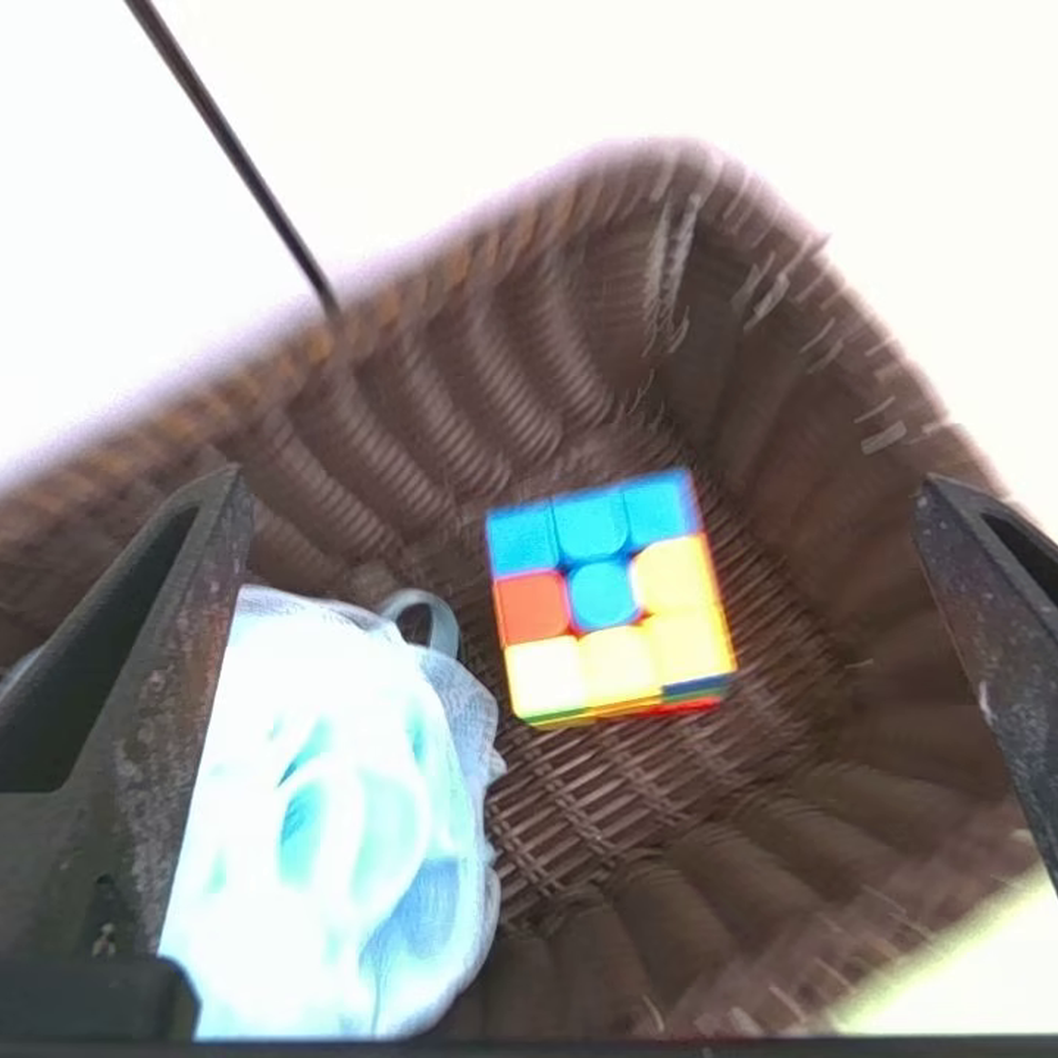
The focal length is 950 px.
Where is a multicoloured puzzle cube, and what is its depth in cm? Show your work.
Pixel: (609, 607)
Edge pixels: (582, 491), (630, 712)
Size in the image = √((630 - 582)² + (712 - 491)²) = 226 px
True size ≈ 6.0 cm
Distance from the camera = focal length · true size / size in the image = 950 · 6.0 / 226 = 25.2 cm
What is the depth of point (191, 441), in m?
0.252
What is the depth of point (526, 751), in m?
0.306
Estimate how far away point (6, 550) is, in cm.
25.1
